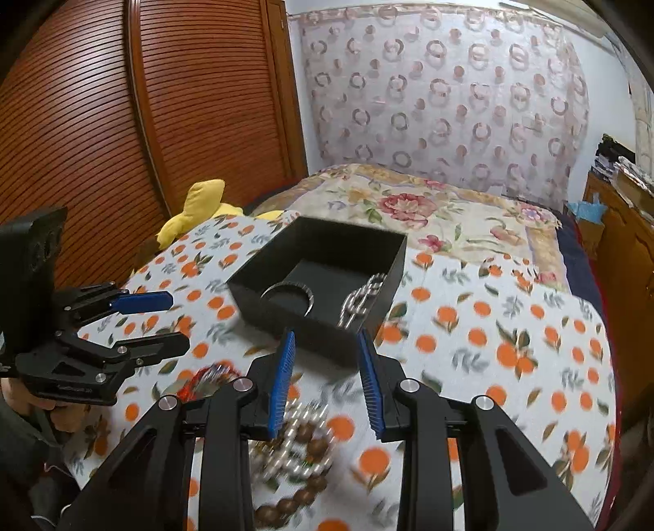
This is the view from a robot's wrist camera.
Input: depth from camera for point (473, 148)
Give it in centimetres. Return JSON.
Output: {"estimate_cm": 147.4}
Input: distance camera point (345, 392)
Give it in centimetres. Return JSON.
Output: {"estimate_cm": 18.3}
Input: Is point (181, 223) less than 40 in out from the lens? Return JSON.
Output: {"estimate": true}
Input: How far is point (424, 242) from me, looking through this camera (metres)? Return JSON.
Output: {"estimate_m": 0.798}
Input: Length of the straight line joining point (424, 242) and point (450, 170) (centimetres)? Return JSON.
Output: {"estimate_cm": 131.3}
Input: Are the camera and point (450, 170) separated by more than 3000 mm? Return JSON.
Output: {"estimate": false}
